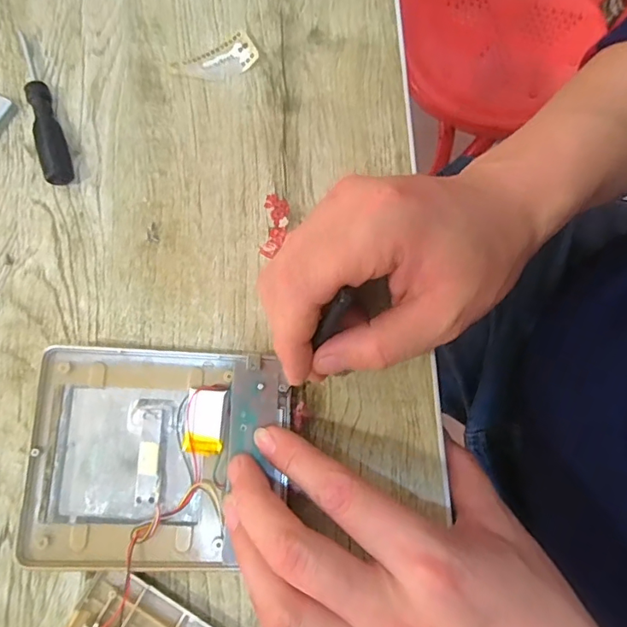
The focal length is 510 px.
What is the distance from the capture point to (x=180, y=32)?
31.1 cm

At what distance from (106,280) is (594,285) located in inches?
12.64

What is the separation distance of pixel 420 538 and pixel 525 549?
2.39 inches

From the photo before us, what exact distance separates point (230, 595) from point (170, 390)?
10.5 cm

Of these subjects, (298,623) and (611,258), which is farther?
(611,258)

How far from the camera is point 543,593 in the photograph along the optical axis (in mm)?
212

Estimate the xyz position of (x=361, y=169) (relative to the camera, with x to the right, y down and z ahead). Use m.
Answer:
(0.028, -0.084, 0.299)

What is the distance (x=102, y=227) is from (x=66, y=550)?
0.552 feet

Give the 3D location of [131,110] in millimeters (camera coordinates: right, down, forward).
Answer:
(-108, -121, 298)

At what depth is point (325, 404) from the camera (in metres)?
0.268

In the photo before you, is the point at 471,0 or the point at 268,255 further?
the point at 471,0

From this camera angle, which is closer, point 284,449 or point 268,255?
point 284,449

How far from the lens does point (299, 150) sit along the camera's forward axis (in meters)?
0.297

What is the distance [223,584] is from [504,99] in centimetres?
65.9

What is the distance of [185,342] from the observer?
271 millimetres

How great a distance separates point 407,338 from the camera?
0.717 ft

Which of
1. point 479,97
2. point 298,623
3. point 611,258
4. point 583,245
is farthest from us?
point 479,97

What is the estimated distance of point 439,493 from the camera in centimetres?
25.8

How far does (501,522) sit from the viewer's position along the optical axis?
0.243 m

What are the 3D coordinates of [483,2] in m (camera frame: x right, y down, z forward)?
(0.229, -0.419, 0.695)

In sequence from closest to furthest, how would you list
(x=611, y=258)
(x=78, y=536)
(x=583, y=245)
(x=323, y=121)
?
(x=78, y=536), (x=323, y=121), (x=611, y=258), (x=583, y=245)

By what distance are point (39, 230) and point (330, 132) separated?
6.93 inches

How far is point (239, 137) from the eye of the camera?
0.298 m
